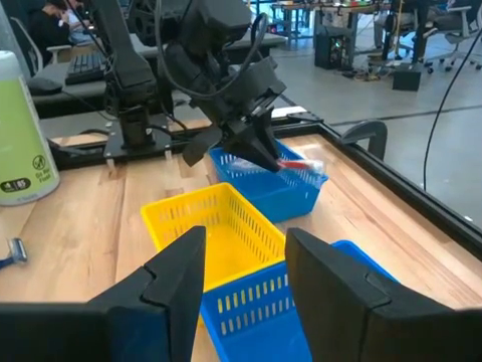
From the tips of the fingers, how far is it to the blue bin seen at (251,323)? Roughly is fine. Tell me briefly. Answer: The distance from the fingertips to the blue bin seen at (251,323) is 0.21 meters.
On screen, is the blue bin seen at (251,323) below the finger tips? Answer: Yes.
